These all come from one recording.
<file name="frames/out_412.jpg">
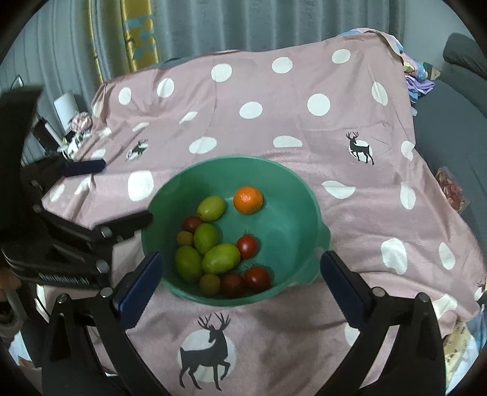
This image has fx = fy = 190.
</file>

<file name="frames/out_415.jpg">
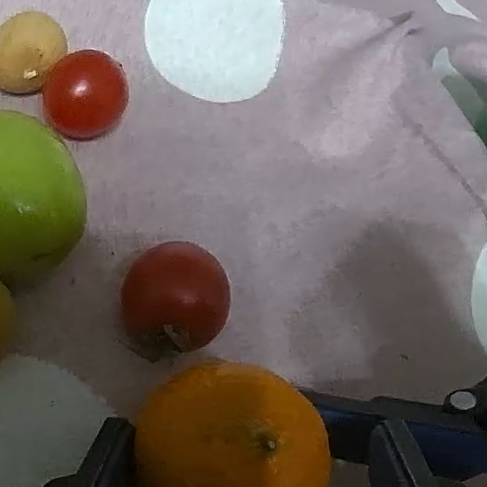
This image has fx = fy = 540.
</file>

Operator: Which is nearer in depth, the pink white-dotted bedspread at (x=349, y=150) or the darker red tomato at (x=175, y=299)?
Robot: the darker red tomato
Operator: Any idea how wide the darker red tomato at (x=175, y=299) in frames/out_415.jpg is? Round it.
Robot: approximately 1 inch
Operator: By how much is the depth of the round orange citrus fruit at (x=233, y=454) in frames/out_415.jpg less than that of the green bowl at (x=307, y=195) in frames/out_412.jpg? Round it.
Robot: 5 inches
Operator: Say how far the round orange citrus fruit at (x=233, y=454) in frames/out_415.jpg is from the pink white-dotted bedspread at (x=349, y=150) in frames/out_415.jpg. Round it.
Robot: approximately 6 inches
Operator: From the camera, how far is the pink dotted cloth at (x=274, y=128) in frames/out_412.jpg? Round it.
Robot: approximately 18 inches
